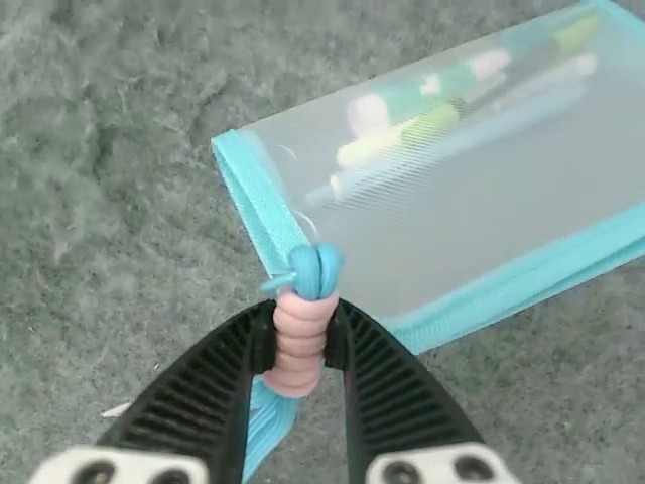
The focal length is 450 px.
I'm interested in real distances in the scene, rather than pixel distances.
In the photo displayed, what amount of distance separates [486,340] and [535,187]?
0.10 m

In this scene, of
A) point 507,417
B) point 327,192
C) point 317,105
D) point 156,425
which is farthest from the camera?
point 507,417

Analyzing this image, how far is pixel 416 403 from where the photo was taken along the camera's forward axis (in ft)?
0.25

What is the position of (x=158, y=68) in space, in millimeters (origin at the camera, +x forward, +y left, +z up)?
(223, 85, 85)

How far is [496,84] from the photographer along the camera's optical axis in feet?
0.64

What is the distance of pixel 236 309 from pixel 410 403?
0.17 meters

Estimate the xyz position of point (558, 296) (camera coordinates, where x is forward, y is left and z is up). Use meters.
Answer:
(0.257, -0.127, -0.031)

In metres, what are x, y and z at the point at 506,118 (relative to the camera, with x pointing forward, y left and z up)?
(0.194, -0.074, 0.053)

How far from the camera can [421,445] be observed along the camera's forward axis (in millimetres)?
68

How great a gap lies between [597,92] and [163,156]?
202 millimetres

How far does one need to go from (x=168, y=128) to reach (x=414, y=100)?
12.0 centimetres

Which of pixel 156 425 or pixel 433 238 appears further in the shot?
pixel 433 238

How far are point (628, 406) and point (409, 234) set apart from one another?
0.631 ft

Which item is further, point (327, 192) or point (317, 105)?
point (317, 105)

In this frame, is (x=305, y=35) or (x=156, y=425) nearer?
(x=156, y=425)

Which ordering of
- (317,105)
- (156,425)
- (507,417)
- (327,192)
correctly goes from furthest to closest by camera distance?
(507,417) → (317,105) → (327,192) → (156,425)

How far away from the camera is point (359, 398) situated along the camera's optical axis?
79 mm

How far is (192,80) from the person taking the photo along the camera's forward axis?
22.6 cm

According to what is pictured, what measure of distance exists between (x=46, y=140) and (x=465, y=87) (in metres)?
0.20

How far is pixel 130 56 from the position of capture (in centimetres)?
22.1

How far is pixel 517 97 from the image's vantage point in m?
0.20

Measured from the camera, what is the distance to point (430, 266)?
181 mm

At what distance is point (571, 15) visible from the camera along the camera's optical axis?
23.2 cm
